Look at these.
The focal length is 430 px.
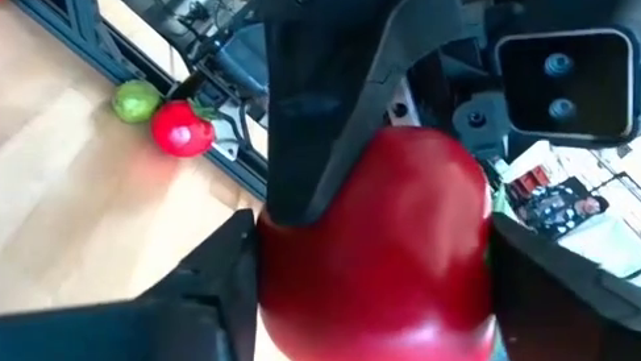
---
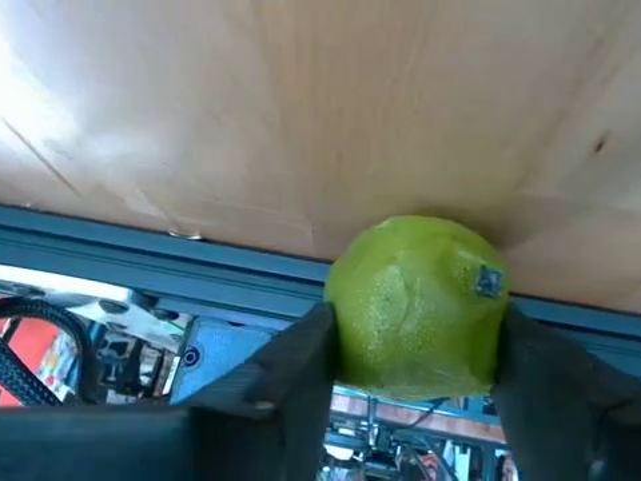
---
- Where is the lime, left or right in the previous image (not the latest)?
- left
